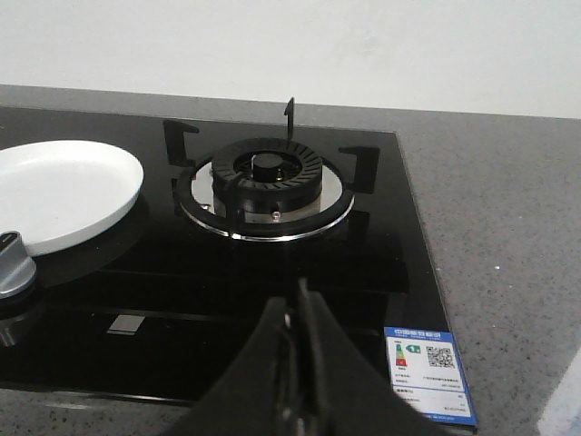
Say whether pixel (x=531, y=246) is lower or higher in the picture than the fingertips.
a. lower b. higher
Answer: b
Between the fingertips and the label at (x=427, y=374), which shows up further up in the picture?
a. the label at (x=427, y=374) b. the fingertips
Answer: b
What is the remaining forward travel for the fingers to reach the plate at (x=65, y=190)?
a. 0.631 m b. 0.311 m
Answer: b
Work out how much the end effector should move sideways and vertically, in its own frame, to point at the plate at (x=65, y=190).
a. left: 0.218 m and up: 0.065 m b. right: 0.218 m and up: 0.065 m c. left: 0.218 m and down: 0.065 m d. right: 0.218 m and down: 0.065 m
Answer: c
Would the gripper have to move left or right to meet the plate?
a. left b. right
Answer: a
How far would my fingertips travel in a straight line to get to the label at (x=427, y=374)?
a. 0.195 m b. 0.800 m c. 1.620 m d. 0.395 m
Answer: a
